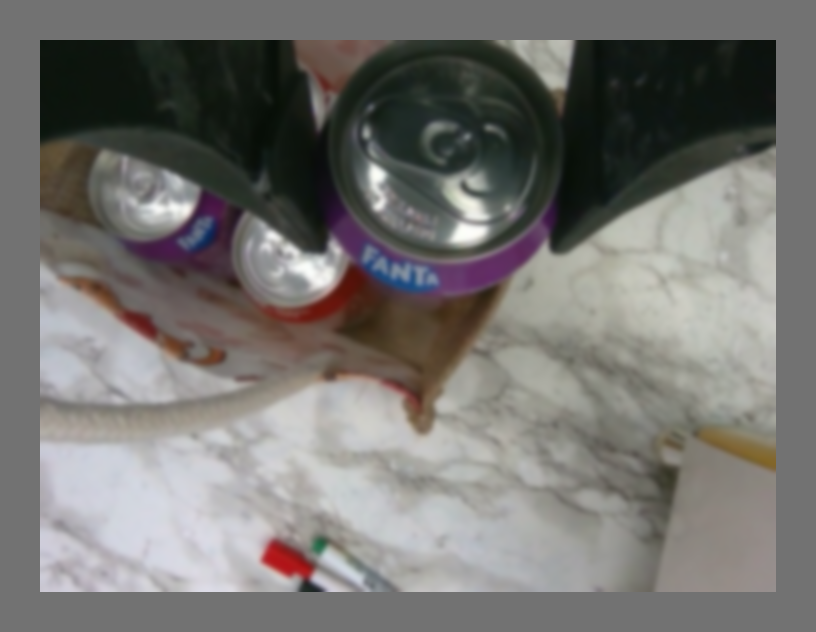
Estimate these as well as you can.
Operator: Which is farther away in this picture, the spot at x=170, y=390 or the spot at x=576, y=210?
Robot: the spot at x=170, y=390
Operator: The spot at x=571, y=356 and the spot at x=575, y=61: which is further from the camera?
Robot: the spot at x=571, y=356
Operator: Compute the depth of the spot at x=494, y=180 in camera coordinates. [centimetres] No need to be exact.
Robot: ~11cm
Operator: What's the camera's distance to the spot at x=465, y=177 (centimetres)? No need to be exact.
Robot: ~11cm
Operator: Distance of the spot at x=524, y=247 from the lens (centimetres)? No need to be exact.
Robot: ~11cm
